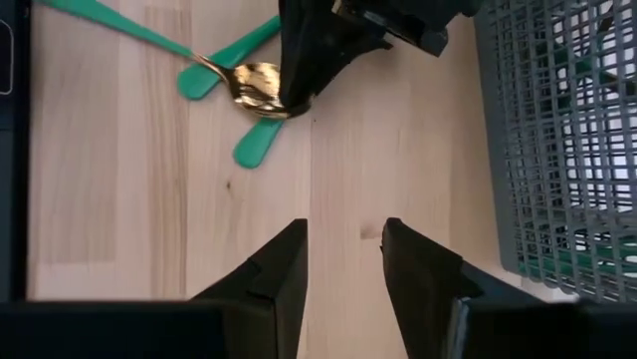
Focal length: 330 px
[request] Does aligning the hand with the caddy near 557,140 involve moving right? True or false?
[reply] true
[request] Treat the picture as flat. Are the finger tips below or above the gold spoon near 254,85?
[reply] below
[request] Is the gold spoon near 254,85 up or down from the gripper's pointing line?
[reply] up
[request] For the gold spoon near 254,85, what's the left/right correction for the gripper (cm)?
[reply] 5.9 cm left
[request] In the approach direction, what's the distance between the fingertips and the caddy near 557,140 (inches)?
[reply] 6.2 in
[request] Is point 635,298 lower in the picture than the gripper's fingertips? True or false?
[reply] true
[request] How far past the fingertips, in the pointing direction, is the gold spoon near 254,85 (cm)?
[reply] 16.0 cm
